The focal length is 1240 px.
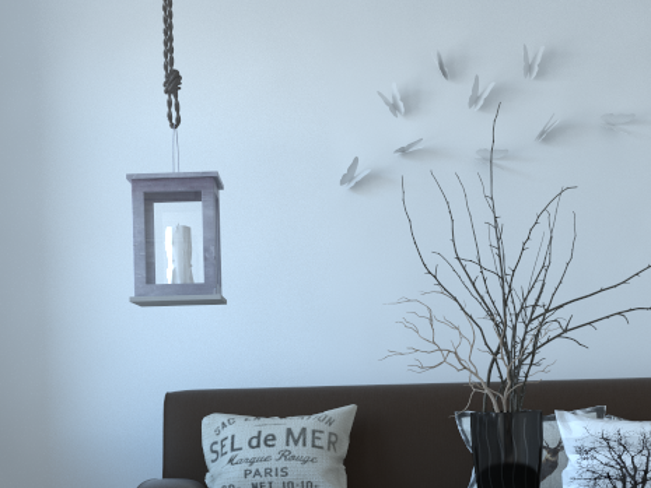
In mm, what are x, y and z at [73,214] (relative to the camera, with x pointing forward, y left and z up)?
(4493, 912, 106)

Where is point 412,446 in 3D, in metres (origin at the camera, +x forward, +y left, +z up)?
(4.08, -0.29, -0.67)

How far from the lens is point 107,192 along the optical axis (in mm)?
4497

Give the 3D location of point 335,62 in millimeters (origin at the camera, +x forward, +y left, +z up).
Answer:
(4513, -33, 644)

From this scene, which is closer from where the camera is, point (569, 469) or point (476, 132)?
point (569, 469)

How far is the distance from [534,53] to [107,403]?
1.96 meters

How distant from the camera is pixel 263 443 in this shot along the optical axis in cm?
392

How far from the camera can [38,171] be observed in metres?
4.52

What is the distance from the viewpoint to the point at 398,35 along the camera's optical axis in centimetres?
451

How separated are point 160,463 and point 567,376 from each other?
1476 millimetres

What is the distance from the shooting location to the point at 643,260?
4.39 meters

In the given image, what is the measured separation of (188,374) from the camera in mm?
4417

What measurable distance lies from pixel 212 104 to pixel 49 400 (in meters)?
1.22

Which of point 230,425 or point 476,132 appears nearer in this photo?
point 230,425

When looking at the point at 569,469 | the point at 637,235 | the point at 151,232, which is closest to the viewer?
the point at 151,232

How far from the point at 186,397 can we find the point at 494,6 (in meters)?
1.76

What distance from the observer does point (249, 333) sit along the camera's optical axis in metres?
4.42

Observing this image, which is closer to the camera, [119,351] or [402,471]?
[402,471]

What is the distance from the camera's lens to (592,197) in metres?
4.42

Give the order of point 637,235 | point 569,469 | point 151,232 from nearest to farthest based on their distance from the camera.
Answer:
point 151,232 → point 569,469 → point 637,235

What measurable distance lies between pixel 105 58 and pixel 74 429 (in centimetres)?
135

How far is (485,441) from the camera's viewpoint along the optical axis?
3.02m

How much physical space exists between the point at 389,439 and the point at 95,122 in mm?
1572
